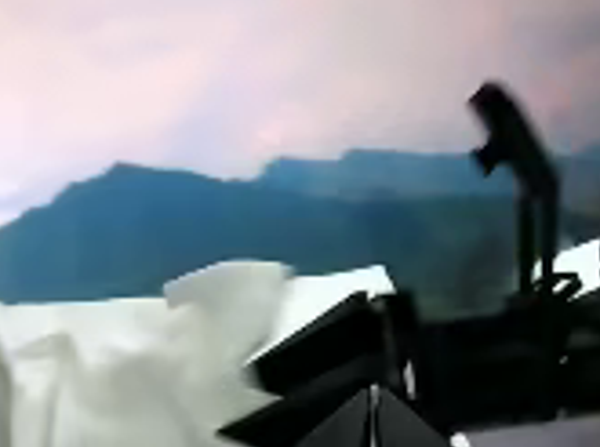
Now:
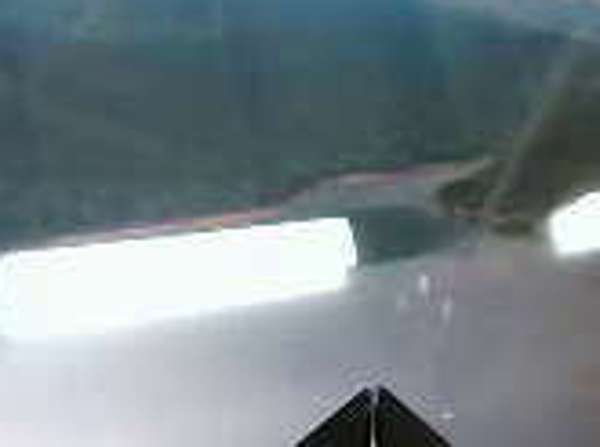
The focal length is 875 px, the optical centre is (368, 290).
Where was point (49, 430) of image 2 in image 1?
out of view
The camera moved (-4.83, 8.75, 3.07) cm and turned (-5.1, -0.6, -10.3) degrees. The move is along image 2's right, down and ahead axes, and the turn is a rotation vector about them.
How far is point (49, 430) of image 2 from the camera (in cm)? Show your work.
Match in image 1: out of view, so can't triangulate
Depth by eye ≈ 52.1 cm
